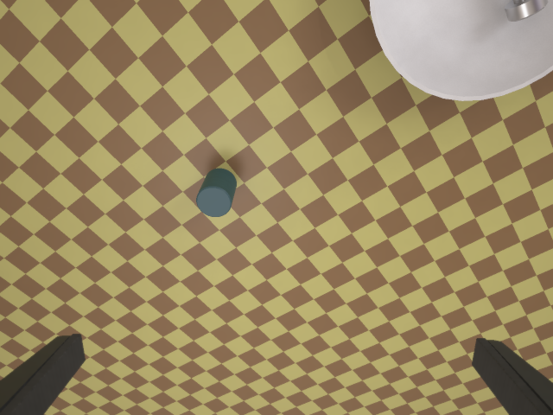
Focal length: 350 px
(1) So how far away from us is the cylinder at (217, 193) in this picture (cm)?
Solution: Roughly 29 cm.
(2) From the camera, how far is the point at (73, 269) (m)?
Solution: The point at (73, 269) sits about 0.38 m away.
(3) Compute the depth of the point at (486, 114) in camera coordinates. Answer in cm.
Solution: It's about 29 cm away.
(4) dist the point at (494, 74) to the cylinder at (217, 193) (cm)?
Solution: Just about 23 cm.
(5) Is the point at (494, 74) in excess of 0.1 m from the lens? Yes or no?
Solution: Yes
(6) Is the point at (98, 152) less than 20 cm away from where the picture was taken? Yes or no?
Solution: No
